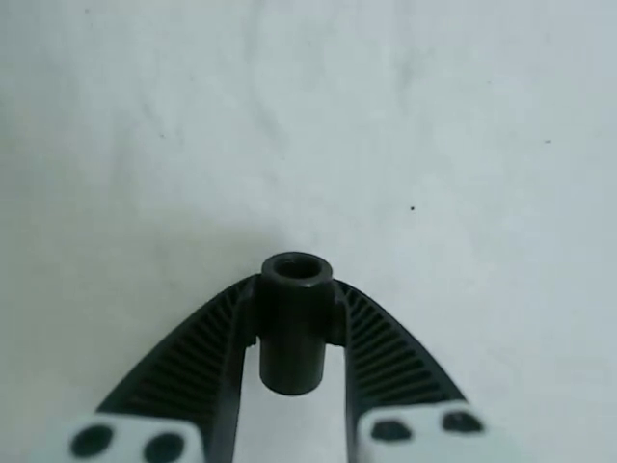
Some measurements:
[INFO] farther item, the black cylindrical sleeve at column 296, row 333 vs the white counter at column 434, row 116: white counter
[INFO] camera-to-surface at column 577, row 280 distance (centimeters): 17.0
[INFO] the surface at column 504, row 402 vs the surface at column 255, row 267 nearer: surface at column 255, row 267
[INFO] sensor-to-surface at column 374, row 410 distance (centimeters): 8.4
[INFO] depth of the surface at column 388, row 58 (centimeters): 14.9
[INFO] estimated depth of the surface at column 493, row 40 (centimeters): 15.4
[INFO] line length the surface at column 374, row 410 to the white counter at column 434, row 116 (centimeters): 10.7
